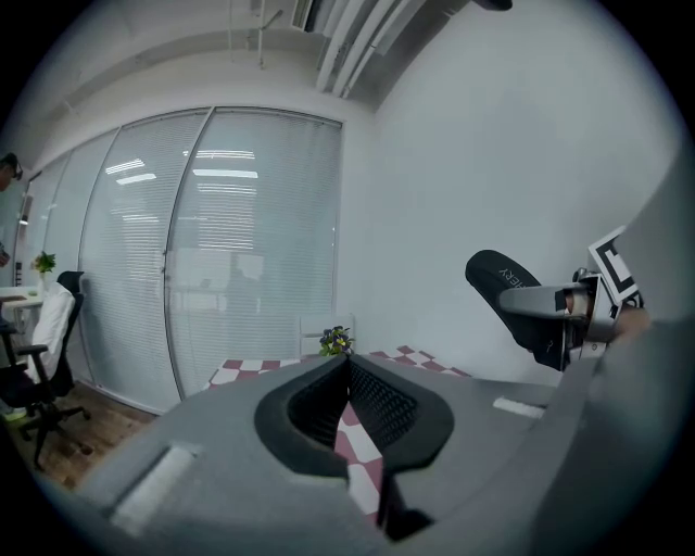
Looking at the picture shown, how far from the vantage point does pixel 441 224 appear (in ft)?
2.024

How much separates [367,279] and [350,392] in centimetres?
99.8

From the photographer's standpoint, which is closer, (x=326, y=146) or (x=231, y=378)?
(x=231, y=378)

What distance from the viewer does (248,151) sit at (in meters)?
0.838

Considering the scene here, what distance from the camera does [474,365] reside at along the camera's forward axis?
440mm

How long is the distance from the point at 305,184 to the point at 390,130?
0.742 meters

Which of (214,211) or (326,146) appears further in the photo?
(326,146)

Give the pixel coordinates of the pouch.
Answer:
(508, 286)

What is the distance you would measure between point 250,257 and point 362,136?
1279 millimetres

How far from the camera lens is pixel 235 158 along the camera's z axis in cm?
81.0

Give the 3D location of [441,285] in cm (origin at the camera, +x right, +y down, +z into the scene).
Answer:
(37.7, 2.9, 61.2)

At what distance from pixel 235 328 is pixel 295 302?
0.397m

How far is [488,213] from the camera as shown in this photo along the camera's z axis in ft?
1.410

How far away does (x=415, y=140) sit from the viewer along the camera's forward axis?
723mm

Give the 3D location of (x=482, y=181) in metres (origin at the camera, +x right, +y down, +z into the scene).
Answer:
(0.473, -0.339, 0.433)

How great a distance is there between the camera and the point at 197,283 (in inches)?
29.59

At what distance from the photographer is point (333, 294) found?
102.0 cm

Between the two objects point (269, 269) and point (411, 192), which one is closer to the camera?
point (411, 192)
